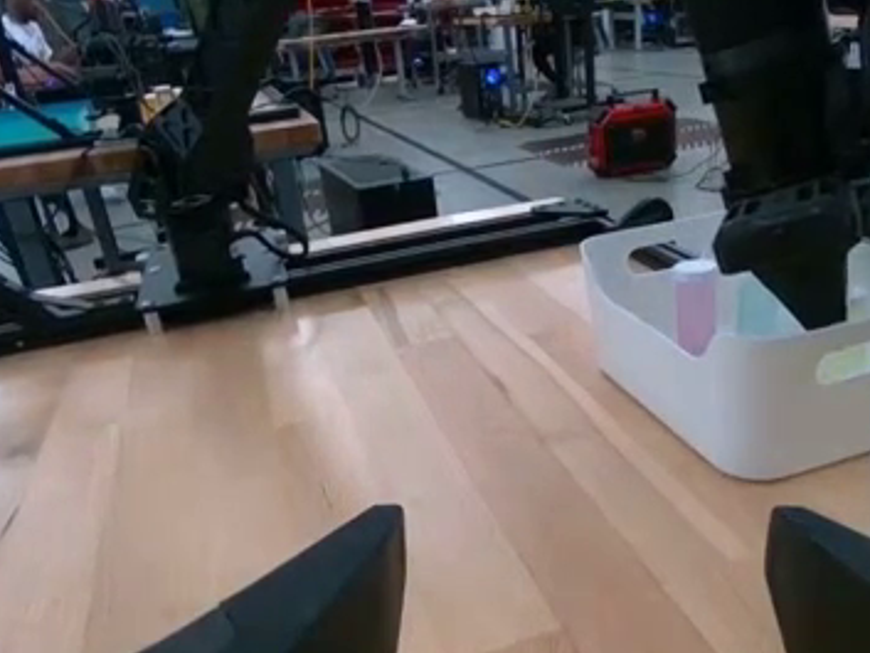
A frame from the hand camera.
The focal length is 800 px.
Q1. How far is the white bin located at 765,405 in front of your fingers, counting only the gripper's forward direction?
A1. 10.0 in

Q2. The white bin located at 765,405 right of the gripper? True or false?
A2. true

